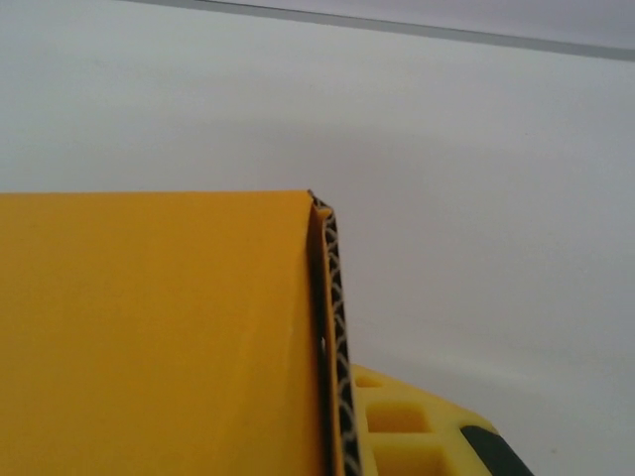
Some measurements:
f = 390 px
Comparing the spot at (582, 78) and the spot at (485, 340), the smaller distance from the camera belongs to the spot at (485, 340).
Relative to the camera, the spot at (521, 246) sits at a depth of 26.5 centimetres.
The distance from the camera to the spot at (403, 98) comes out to 32.8 centimetres.
